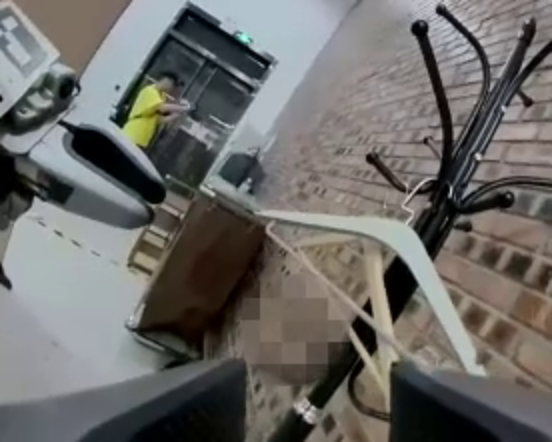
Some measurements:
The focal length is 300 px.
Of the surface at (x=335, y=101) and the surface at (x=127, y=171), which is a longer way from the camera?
surface at (x=335, y=101)

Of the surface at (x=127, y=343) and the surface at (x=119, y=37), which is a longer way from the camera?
surface at (x=119, y=37)

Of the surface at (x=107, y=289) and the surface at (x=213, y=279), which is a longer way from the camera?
surface at (x=107, y=289)

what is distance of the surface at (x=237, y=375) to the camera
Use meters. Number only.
0.09

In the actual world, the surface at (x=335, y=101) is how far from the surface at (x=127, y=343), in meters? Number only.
2.07

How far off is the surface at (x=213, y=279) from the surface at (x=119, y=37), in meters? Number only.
4.61

